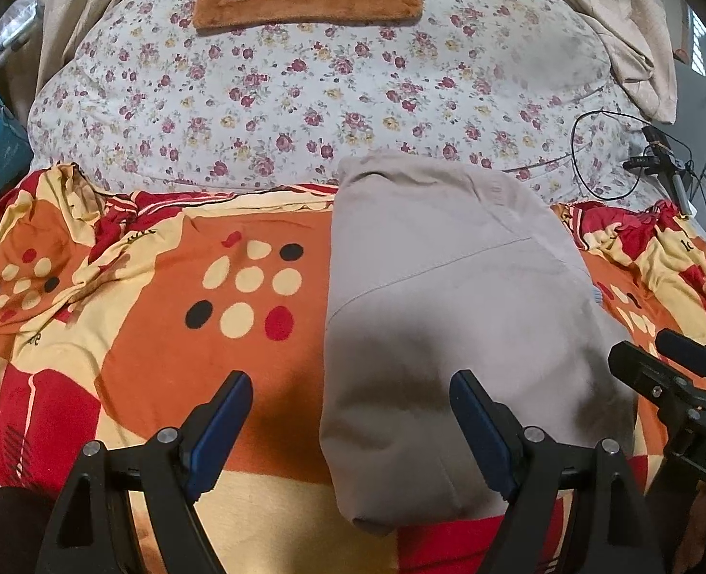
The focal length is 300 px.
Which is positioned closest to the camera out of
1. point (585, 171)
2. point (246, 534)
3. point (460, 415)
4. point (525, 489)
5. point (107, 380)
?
point (525, 489)

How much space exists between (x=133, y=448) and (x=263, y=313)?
0.592 feet

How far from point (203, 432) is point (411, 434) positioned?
9.6 centimetres

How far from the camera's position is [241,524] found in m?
0.127

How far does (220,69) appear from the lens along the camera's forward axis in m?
0.363

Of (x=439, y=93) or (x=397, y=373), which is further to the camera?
(x=439, y=93)

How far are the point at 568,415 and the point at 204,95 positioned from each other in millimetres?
594

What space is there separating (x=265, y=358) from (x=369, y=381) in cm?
9.3

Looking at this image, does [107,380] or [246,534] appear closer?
[246,534]

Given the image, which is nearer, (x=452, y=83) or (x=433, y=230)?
(x=433, y=230)

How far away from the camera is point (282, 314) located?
23.8 centimetres

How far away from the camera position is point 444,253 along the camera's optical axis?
0.641 ft

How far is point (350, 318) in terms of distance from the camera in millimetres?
178

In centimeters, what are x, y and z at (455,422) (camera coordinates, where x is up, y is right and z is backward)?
(-6.8, 5.2, -13.2)

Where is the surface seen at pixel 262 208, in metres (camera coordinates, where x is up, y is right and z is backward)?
(0.111, -0.128, -0.399)

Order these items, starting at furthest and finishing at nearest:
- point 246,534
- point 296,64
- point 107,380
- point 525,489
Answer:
point 296,64, point 107,380, point 246,534, point 525,489

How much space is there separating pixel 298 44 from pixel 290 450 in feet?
1.769

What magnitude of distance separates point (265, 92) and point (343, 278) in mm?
374

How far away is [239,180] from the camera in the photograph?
0.418 meters

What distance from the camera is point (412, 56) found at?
38.3 cm

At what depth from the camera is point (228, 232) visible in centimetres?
31.0

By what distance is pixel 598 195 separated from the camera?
423 mm

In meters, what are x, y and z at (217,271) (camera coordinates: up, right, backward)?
(0.016, -0.131, -0.266)
